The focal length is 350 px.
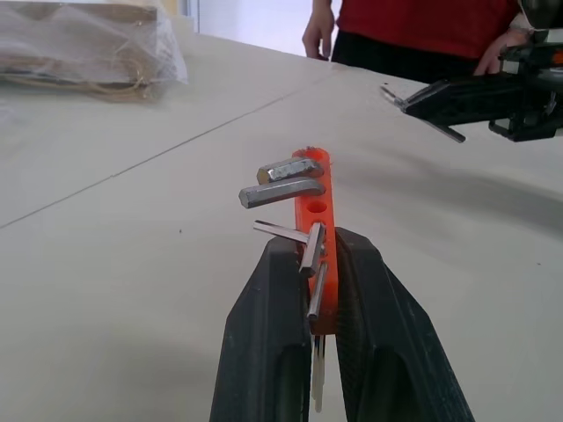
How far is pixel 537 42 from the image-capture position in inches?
8.44

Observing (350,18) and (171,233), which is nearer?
(171,233)

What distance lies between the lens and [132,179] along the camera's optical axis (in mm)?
227

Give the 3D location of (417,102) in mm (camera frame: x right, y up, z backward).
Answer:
(89, 74, -229)

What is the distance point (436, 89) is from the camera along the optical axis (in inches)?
8.83

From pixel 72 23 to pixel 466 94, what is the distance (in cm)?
38.4

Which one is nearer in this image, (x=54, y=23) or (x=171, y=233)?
(x=171, y=233)

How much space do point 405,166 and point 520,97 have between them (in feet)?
0.32

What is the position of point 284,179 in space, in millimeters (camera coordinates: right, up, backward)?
(0, 8, -85)

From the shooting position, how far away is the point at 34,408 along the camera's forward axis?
109mm

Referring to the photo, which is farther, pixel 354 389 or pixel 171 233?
pixel 171 233

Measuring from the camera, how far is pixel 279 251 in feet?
0.26

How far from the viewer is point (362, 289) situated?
0.224 ft

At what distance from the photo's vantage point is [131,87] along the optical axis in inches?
13.59

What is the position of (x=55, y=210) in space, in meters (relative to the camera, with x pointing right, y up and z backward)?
(-0.127, 0.001, -0.192)

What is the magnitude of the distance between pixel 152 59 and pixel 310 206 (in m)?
0.33

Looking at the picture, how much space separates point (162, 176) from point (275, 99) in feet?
0.72

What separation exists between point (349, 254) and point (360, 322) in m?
0.02

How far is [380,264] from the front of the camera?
0.07 m

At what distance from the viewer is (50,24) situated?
354 mm

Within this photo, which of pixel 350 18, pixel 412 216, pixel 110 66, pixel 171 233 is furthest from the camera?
pixel 350 18

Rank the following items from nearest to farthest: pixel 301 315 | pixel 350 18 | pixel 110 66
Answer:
pixel 301 315, pixel 110 66, pixel 350 18

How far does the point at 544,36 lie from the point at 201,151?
0.24 m
